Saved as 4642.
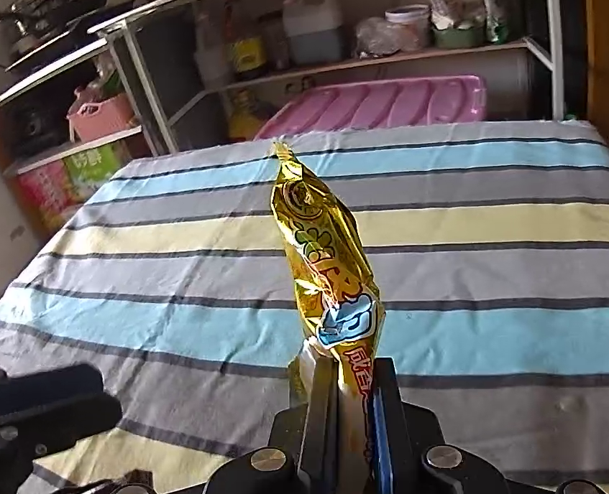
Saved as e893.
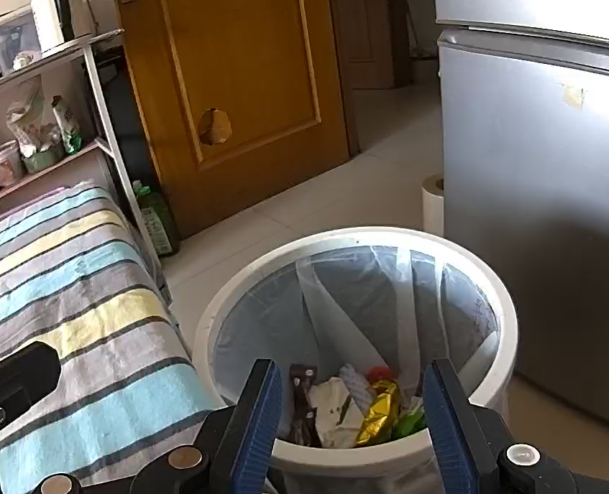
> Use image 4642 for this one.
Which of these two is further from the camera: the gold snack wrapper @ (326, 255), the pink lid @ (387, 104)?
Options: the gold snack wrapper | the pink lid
the pink lid
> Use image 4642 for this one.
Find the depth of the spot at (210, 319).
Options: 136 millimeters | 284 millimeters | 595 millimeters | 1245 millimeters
284 millimeters
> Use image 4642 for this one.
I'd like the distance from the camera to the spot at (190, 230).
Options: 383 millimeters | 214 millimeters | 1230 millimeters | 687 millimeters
383 millimeters
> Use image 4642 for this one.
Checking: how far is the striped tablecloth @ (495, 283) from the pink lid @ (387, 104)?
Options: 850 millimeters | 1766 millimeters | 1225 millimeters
850 millimeters
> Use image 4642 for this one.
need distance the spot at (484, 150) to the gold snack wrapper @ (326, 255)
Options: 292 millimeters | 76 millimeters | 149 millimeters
292 millimeters
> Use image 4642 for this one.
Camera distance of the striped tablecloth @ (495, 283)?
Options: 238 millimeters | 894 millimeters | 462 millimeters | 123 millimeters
238 millimeters
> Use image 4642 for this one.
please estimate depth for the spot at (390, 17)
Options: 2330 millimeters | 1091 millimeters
1091 millimeters
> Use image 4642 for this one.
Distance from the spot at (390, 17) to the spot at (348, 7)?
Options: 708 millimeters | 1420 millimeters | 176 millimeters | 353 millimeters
176 millimeters
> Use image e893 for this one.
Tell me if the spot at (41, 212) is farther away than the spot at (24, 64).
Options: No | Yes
No
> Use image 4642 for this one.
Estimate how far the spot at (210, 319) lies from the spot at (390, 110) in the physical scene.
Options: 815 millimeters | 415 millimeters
815 millimeters
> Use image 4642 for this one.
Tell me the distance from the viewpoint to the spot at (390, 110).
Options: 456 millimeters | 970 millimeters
970 millimeters
